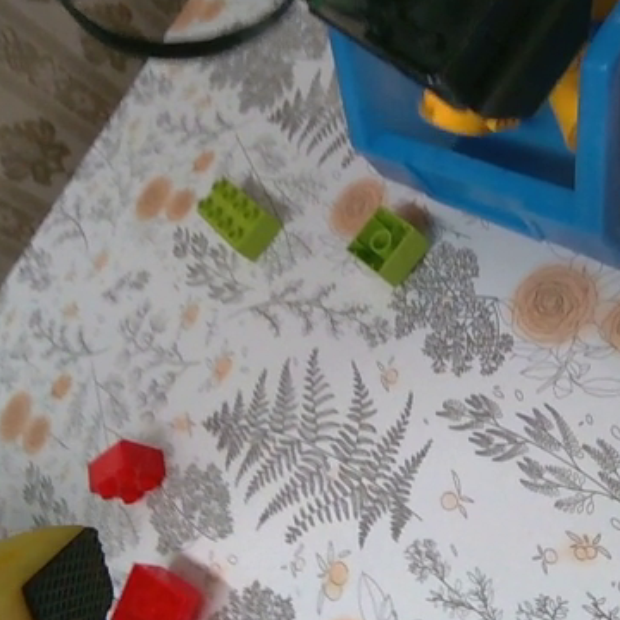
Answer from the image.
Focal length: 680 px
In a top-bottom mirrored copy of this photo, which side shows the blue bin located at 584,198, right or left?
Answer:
Right.
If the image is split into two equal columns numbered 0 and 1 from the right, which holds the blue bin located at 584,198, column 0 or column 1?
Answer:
Column 0.
